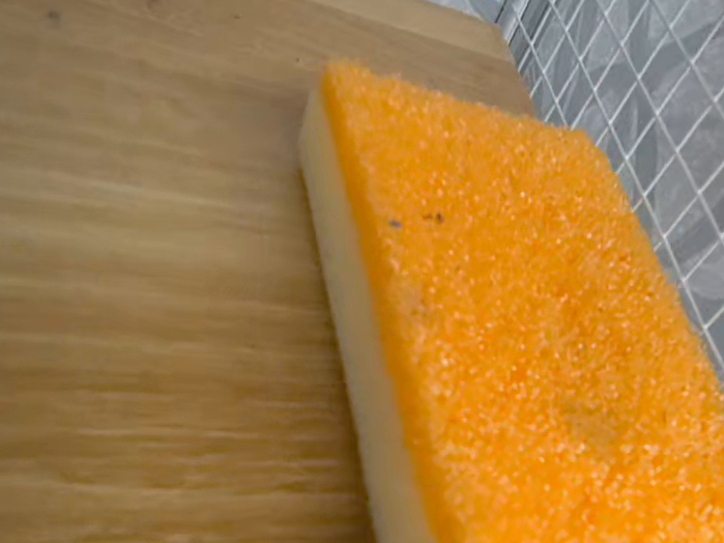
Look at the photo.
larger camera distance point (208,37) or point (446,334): point (208,37)
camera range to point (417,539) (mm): 94
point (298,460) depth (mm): 114
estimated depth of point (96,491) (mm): 103
